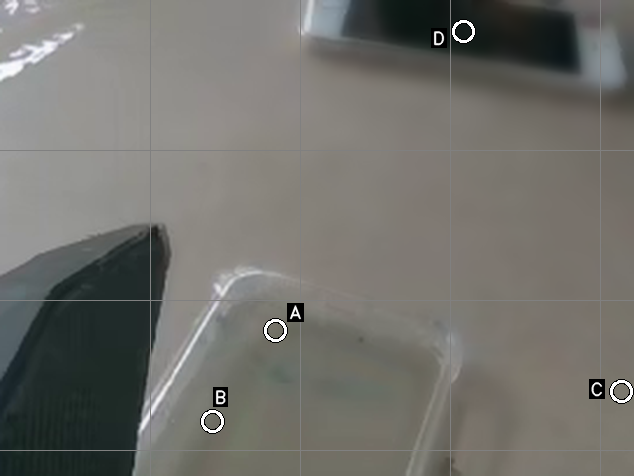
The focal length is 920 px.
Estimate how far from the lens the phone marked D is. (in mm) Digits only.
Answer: 331
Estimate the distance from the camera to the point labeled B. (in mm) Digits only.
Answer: 202
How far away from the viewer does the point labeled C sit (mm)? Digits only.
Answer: 212
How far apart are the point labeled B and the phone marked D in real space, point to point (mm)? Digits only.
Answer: 189
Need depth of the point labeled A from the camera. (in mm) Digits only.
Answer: 222
